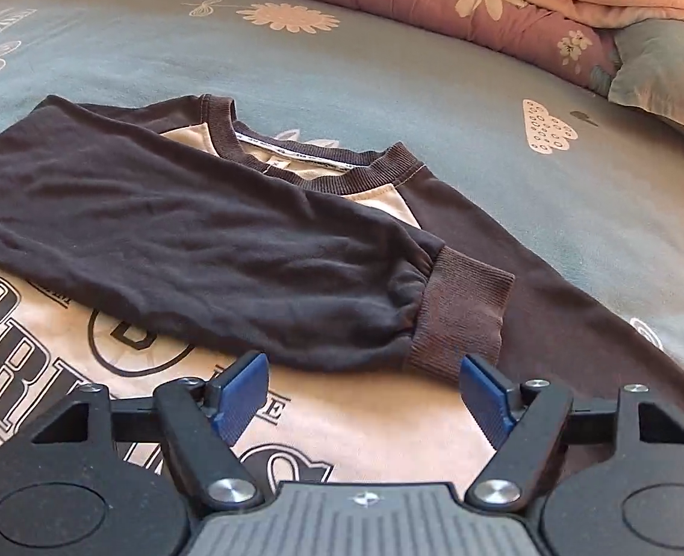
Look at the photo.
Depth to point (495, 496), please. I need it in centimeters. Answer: ~5.9 cm
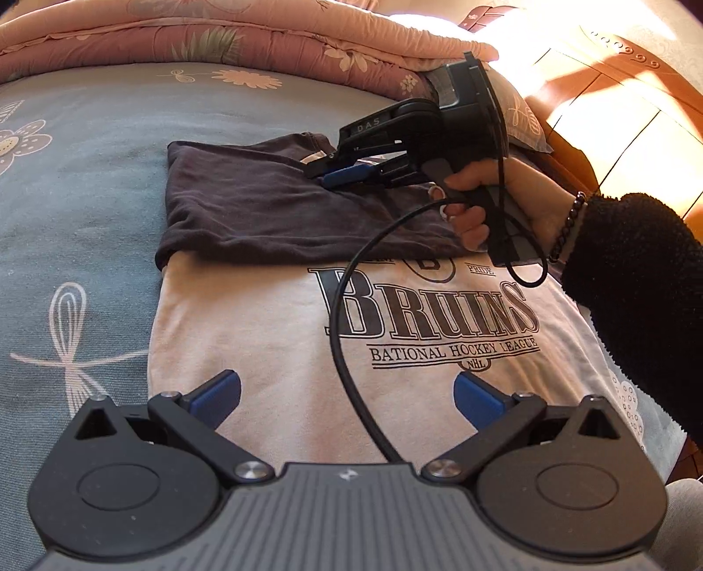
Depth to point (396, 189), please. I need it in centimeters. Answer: ~35.9 cm
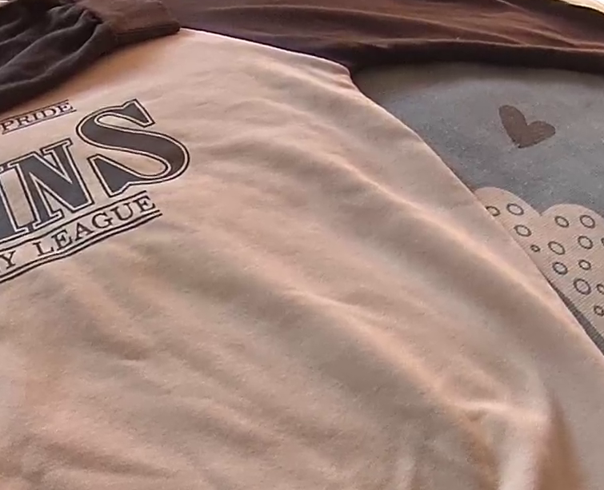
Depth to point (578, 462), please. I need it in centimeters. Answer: ~18.3 cm
